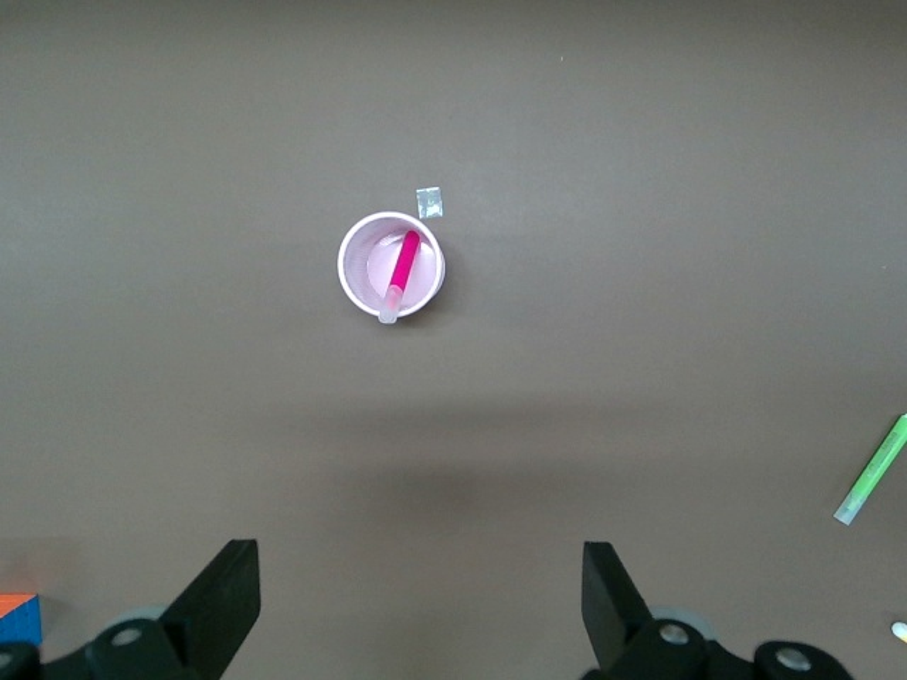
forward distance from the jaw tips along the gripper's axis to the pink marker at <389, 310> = 30 cm
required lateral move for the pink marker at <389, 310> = left
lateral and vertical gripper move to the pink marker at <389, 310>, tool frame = 5 cm left, 7 cm up
